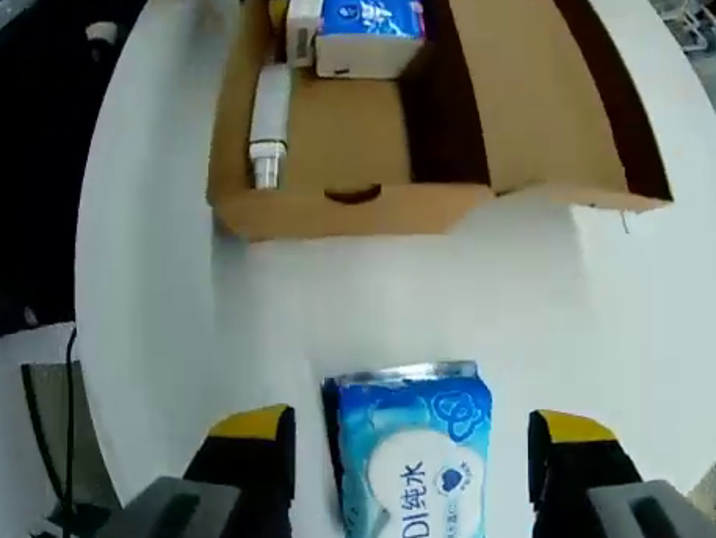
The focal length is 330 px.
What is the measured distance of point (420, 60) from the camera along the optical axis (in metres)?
0.24

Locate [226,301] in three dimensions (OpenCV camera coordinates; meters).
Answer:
(-0.100, 0.025, 0.236)

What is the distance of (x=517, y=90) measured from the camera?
18.4 centimetres

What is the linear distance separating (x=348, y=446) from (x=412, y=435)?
1.50 inches

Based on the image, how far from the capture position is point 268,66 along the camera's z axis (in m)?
0.23

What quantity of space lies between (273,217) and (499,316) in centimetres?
18.9

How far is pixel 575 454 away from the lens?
0.07 metres

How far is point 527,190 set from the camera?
15.3 centimetres

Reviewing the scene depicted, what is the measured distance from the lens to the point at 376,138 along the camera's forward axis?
26.5cm

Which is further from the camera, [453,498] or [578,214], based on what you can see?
[578,214]

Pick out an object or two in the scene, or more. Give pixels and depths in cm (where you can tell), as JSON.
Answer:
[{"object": "open cardboard shoe box", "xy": [500, 55], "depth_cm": 18.7}, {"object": "white table", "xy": [688, 338]}]

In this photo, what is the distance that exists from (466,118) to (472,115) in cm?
1.0

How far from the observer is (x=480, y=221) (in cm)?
26.2

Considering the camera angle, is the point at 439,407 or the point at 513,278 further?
the point at 513,278

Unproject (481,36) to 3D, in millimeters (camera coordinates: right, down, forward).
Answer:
(86, -172, 187)

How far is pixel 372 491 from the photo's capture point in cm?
15.8

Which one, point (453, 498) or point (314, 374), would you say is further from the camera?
point (314, 374)
